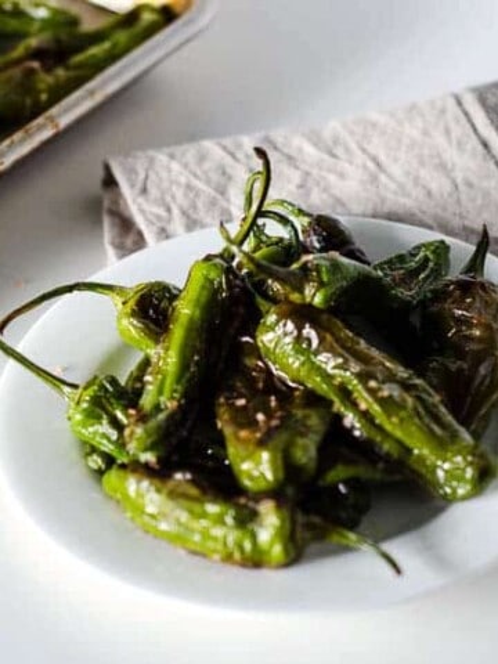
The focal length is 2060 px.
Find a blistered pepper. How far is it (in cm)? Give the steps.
Location: (224, 519)
Endpoints: (105, 491), (396, 563)
Span in the image = √((396 - 105)² + (563 - 491)²) = 300 px
Actual span ≈ 10.2 cm
Distance from the camera = focal length · actual span / span in the image = 2060 · 10.2 / 300 = 70.0 cm
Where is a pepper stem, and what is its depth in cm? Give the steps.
Location: (251, 202)
Endpoints: (230, 259), (267, 155)
Span in the image = √((267 - 230)² + (259 - 155)²) = 110 px
Actual span ≈ 4.1 cm
Distance from the camera = focal length · actual span / span in the image = 2060 · 4.1 / 110 = 76.8 cm
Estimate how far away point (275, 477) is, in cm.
70.3
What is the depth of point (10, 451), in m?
0.760
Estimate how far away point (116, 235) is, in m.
0.919
